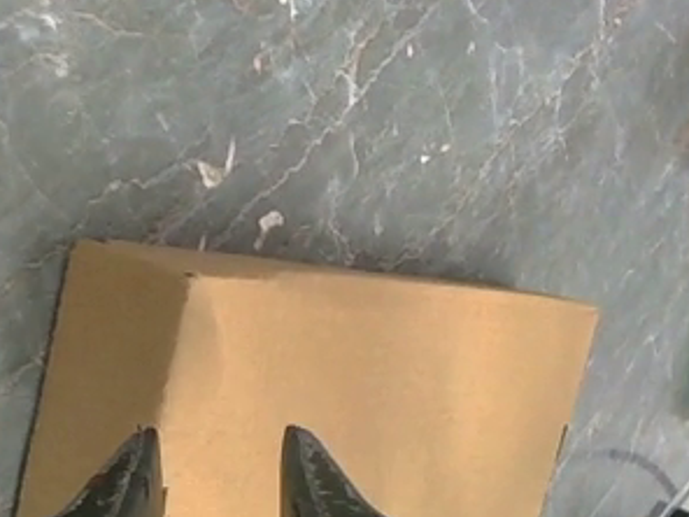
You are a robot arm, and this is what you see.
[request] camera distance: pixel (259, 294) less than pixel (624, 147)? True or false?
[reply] true
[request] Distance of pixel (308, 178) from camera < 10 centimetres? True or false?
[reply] false
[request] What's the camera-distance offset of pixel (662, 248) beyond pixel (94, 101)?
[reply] 28.0 centimetres
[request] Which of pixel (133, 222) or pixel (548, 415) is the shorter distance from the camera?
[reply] pixel (133, 222)
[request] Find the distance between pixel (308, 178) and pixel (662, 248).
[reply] 27.3 centimetres
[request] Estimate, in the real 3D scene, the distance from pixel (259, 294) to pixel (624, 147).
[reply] 24.9 centimetres
